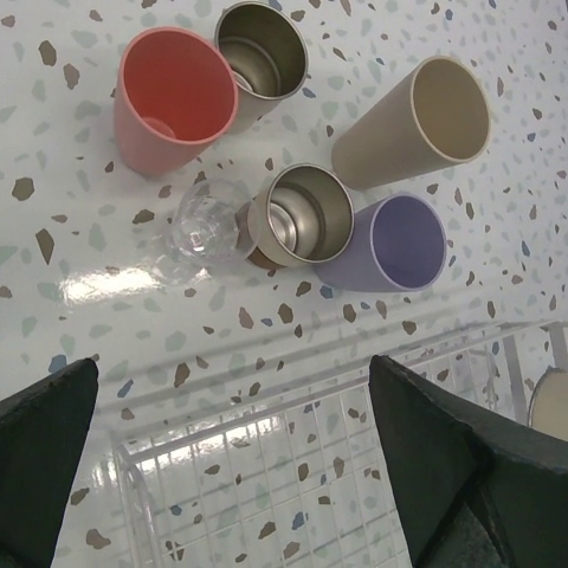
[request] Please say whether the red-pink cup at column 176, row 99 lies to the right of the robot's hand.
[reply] No
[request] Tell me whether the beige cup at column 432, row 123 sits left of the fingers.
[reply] No
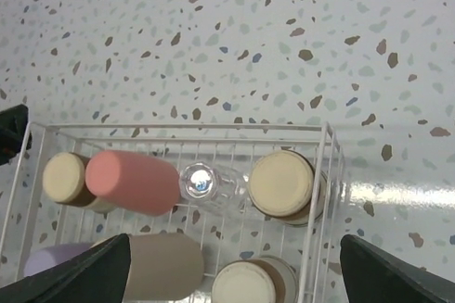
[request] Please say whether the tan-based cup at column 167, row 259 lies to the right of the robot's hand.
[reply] No
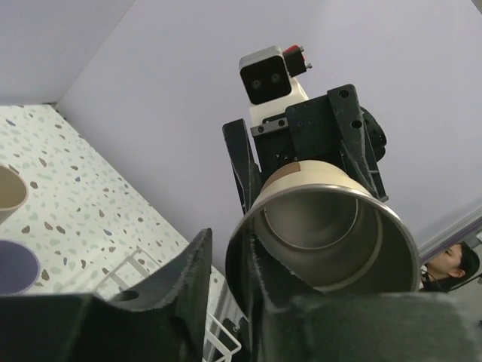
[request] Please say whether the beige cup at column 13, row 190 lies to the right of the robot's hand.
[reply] No
